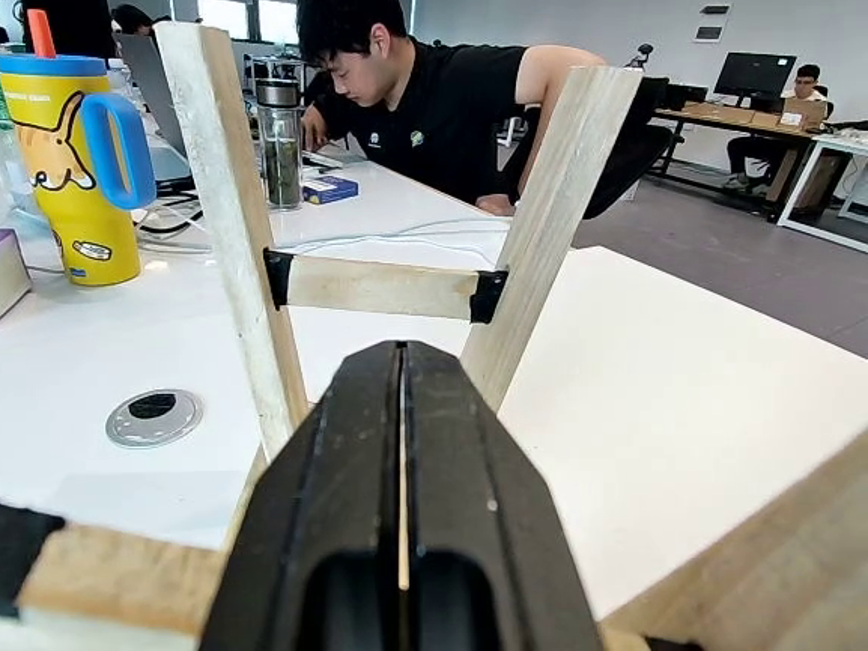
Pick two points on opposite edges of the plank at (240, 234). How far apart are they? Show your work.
Real size ≈ 2.7 cm
Endpoints: (213, 241), (270, 228)
Apparent size = sqrt((270 - 213)^2 + (241 - 228)^2) = 58 px
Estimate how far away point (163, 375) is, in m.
0.35
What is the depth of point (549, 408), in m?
0.35
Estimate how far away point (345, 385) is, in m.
0.08
